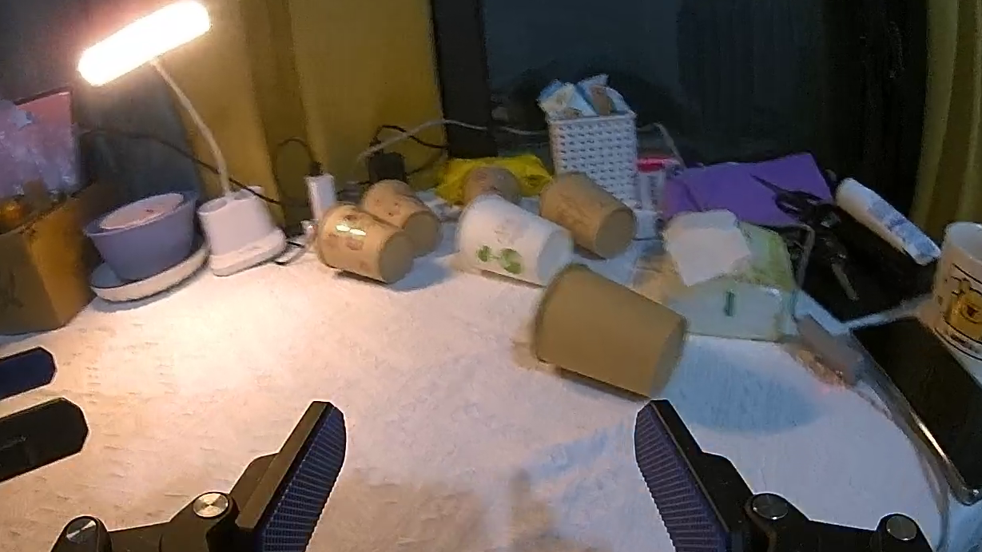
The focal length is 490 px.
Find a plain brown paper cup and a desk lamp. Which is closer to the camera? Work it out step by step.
Plain brown paper cup: pixel (601, 331), depth ≈ 27.9 cm
Desk lamp: pixel (241, 233), depth ≈ 57.6 cm
Comparison: 27.9 < 57.6
Answer: plain brown paper cup
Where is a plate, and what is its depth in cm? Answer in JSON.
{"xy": [108, 283], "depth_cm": 48.7}
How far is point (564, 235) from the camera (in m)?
0.425
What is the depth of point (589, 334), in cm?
28.2
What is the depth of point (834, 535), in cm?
6.3
